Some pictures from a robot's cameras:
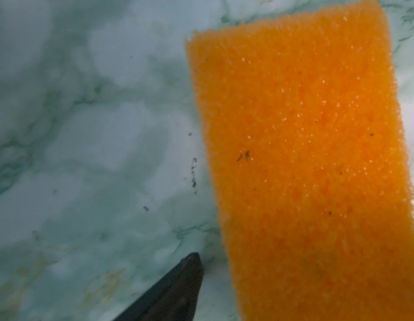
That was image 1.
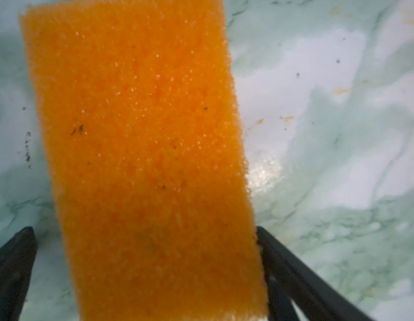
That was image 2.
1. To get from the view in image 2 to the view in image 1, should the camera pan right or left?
left
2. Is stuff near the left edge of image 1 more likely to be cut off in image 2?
yes
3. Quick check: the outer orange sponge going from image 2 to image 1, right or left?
right
